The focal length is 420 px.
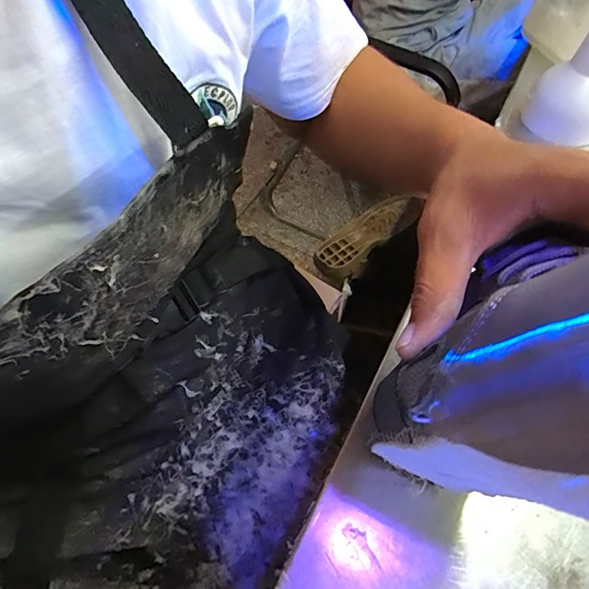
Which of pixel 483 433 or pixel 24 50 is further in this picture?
pixel 24 50

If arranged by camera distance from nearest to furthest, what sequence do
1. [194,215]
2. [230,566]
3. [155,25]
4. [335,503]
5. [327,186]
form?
[155,25] < [194,215] < [335,503] < [230,566] < [327,186]

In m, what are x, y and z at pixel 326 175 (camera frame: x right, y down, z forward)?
(0.112, -0.403, 1.404)

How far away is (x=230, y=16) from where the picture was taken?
0.230m

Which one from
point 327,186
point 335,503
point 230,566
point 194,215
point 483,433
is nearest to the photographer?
point 483,433

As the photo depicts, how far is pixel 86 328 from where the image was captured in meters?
0.203

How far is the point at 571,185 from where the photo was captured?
147mm

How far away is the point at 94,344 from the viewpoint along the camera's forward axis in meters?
0.215

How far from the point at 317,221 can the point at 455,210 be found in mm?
1146

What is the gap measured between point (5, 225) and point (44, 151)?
0.043 m

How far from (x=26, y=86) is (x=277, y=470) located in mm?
337

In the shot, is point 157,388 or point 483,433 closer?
point 483,433

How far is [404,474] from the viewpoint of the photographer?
0.275 metres

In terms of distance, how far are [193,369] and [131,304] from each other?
0.442ft

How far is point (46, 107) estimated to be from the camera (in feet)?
0.600

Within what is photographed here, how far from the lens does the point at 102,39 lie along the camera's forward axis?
0.176 metres

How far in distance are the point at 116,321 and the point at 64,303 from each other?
1.70 inches

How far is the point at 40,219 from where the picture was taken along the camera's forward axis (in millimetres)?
217

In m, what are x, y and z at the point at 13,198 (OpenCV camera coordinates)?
(-0.127, -0.044, 0.199)

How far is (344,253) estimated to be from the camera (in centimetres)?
79.6

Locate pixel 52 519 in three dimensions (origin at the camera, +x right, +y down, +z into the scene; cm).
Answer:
(-17.9, 16.7, 33.6)

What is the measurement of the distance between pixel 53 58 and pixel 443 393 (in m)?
0.196

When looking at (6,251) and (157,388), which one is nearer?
(6,251)
